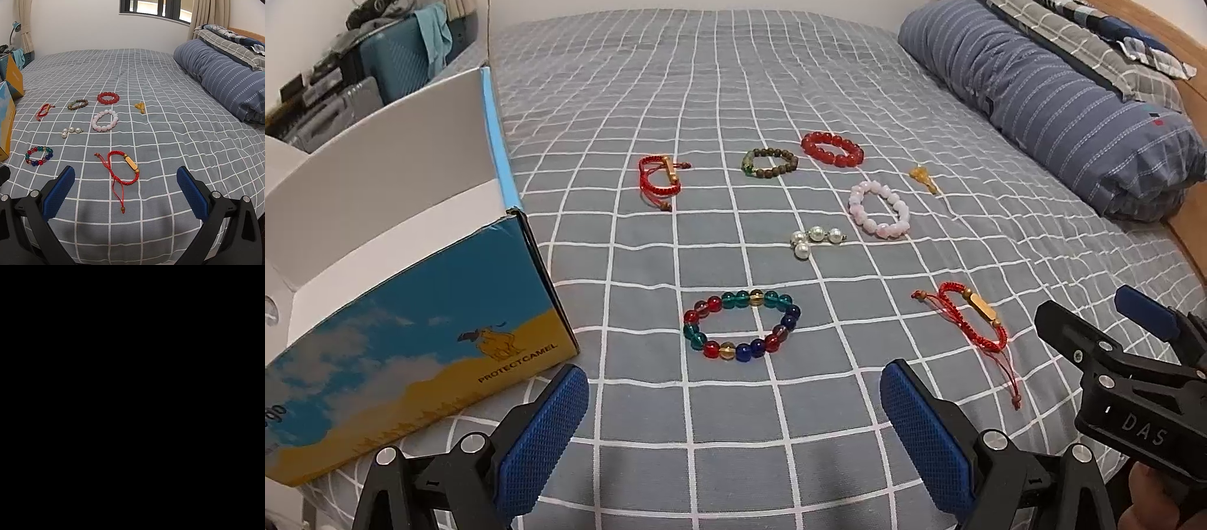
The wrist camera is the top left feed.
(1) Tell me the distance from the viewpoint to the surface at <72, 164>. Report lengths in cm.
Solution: It's 20.5 centimeters away.
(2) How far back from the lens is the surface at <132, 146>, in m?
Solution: I'd estimate 0.254 meters.
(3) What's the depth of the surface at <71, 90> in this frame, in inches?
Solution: It's about 17.1 inches away.
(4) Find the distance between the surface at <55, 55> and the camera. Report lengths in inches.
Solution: Looks like 34.7 inches.
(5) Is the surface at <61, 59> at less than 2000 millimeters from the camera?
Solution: yes
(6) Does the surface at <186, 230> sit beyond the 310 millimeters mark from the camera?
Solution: no
